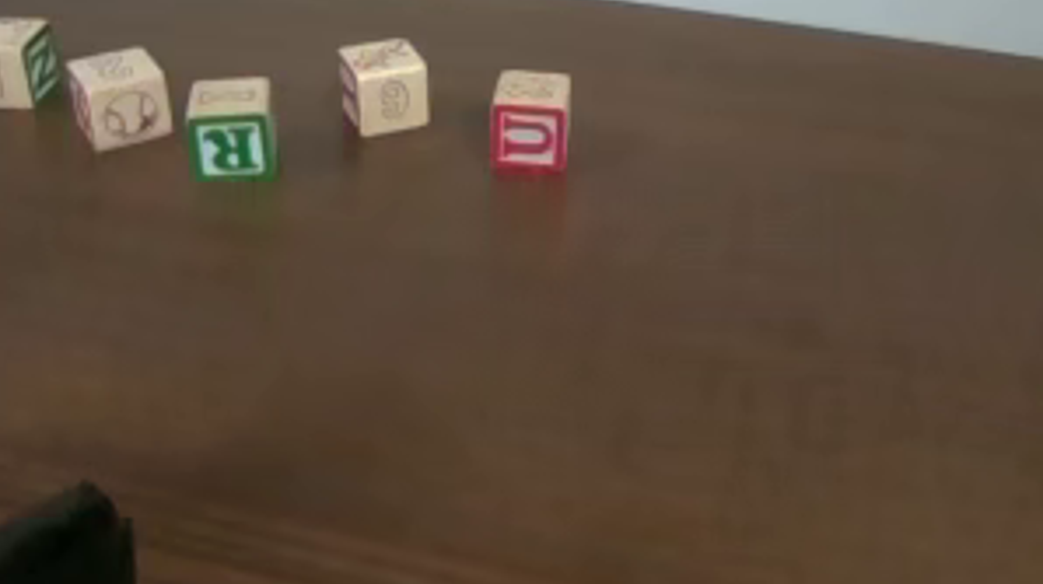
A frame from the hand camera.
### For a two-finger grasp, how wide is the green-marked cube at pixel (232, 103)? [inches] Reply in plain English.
Approximately 1.3 inches.

